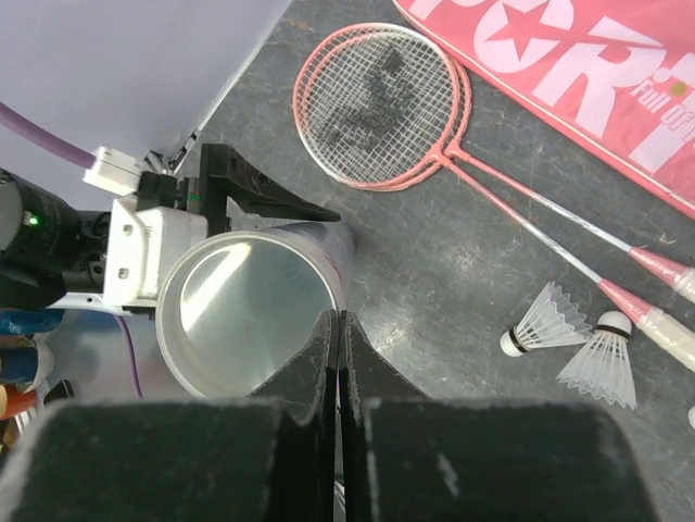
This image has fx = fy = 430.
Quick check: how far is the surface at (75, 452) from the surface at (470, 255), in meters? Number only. 0.465
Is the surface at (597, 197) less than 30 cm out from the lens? Nope.
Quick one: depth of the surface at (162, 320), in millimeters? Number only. 151
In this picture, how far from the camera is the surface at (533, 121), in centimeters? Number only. 45.5
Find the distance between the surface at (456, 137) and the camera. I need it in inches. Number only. 19.0
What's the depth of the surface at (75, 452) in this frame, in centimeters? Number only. 3.1
